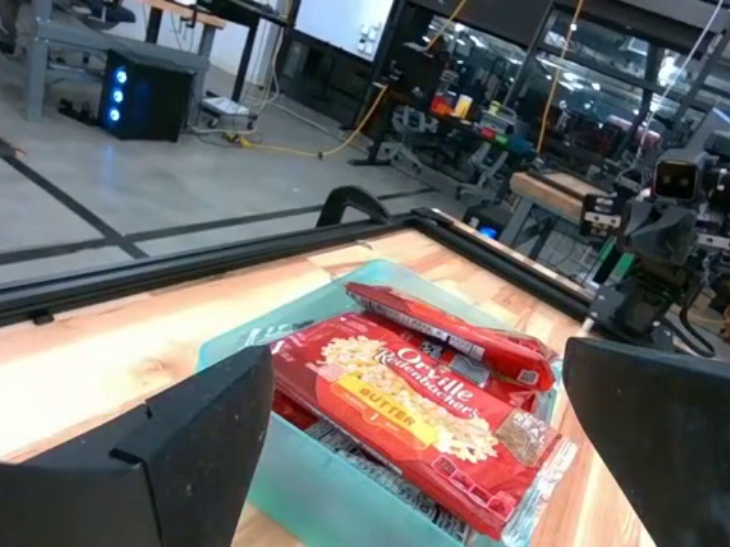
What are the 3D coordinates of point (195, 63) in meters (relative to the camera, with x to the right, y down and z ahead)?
(-0.921, -1.144, 2.685)

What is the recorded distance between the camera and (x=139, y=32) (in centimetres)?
267.9

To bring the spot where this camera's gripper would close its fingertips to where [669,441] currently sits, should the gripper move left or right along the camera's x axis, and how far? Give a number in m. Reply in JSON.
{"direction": "right", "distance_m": 0.033}

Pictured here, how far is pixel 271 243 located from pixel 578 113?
340.2 cm

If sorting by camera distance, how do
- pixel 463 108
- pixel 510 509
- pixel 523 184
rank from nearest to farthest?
pixel 510 509 → pixel 523 184 → pixel 463 108

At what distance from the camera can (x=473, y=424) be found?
0.880 feet

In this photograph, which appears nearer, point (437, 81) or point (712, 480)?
point (712, 480)

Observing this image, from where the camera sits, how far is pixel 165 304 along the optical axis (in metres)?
0.41

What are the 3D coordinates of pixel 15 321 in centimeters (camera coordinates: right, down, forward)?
(-23.3, 3.2, 32.9)

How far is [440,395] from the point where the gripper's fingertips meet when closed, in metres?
0.18

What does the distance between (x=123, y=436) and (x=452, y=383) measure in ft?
0.83

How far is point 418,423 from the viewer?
0.837ft

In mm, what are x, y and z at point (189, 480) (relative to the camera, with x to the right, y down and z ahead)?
(-26, 31, 72)

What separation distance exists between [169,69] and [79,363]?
8.509 feet

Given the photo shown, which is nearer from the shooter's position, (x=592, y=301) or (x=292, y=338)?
(x=292, y=338)

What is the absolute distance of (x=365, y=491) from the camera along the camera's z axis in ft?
0.73

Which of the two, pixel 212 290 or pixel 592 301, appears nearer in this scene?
pixel 212 290

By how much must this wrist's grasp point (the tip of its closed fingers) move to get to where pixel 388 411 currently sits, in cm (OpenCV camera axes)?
(0.1, 5.2, 14.8)

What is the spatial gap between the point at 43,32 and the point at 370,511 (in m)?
2.78

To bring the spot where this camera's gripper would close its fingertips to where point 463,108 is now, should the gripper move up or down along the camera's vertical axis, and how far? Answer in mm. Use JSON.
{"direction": "up", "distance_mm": 1116}

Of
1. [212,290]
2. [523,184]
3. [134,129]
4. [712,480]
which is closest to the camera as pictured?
[712,480]

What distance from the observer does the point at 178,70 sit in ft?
8.38

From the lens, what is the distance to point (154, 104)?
2.56 metres

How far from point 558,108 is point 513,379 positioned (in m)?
3.51

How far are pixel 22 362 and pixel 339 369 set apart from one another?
0.654ft

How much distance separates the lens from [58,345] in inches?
12.90

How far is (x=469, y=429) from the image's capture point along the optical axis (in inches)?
10.40
